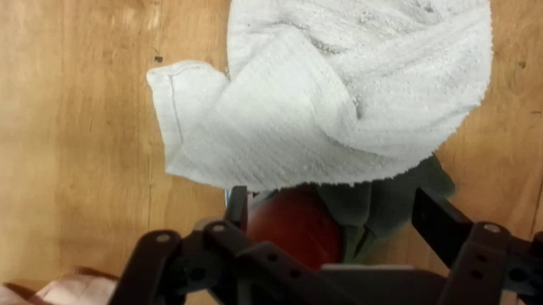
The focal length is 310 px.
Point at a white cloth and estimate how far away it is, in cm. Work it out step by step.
Pixel: (323, 106)
Edge pixels: (152, 95), (483, 95)
Apparent size = 483 - 152 = 331 px
True size: about 21.6 cm
Depth = focal length * true size / apparent size = 310 * 21.6 / 331 = 20.2 cm
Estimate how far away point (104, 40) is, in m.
0.234
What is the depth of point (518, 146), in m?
0.233
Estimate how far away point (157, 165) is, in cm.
24.5
